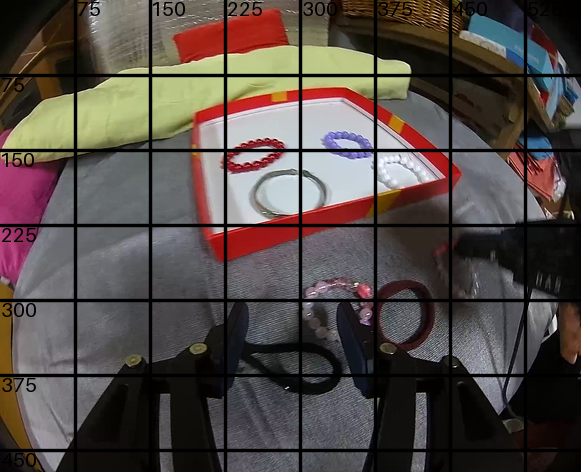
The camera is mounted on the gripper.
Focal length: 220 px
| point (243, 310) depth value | 107 mm |
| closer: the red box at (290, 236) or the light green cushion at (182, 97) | the red box |
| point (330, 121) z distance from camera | 281 mm |
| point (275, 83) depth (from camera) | 314 mm |
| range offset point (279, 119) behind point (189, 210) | 89 mm |
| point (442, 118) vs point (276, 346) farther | point (442, 118) |
